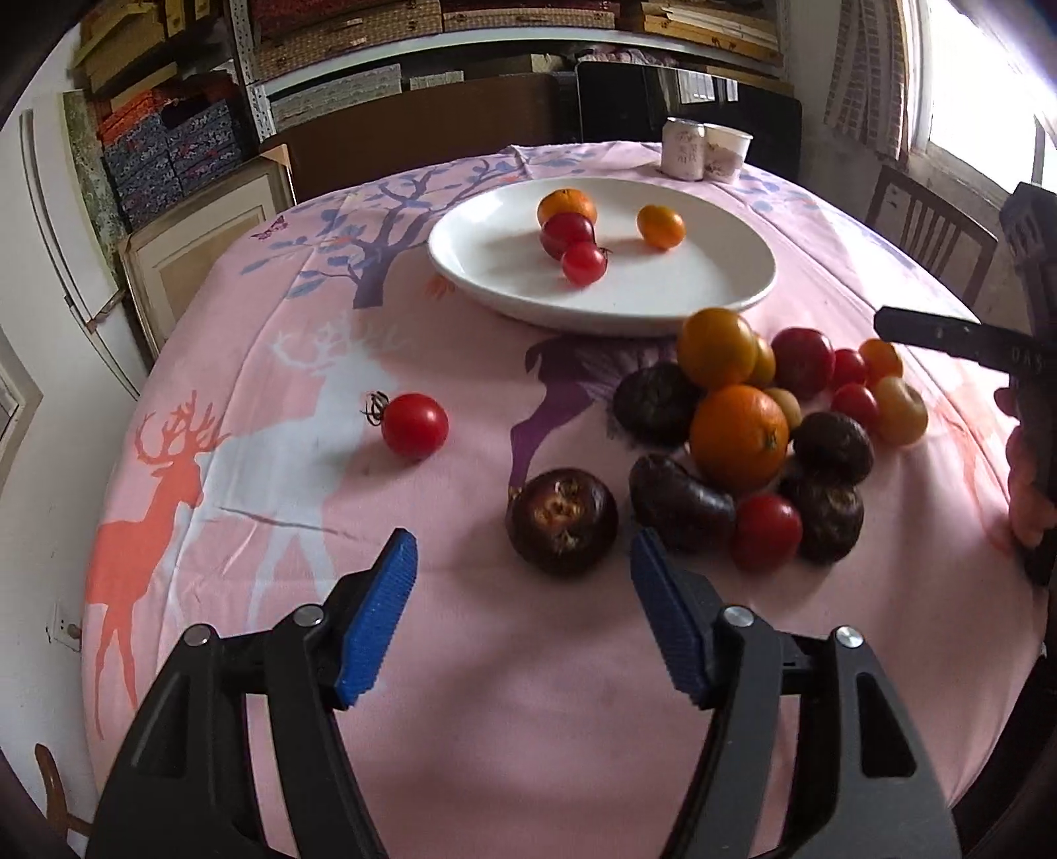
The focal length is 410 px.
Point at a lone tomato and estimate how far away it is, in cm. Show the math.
Location: (415, 425)
Edge pixels: (405, 457), (407, 393)
Size in pixels = √((407 - 405)² + (457 - 393)²) = 64 px
True size ≈ 2.8 cm
Distance = focal length × true size / size in pixels = 410 × 2.8 / 64 = 17.9 cm
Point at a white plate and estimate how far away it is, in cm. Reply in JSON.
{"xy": [712, 291], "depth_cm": 25.0}
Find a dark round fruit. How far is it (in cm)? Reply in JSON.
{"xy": [562, 517], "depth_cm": 13.9}
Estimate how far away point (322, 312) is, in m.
0.28
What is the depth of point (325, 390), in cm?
21.7
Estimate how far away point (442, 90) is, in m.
0.82
